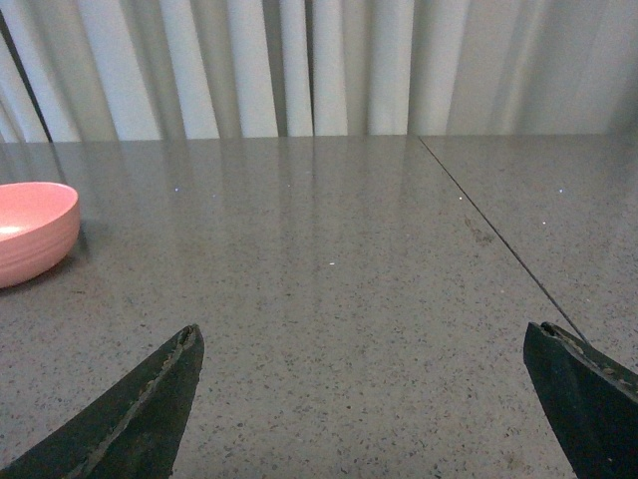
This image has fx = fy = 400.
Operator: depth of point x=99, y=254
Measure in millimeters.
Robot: about 385 millimeters
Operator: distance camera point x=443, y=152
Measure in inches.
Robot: about 25.4 inches
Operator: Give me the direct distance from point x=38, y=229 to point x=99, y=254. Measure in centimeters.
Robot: about 8.1 centimeters
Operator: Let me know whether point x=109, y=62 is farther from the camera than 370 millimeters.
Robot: yes
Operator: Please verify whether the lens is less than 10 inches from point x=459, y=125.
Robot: no
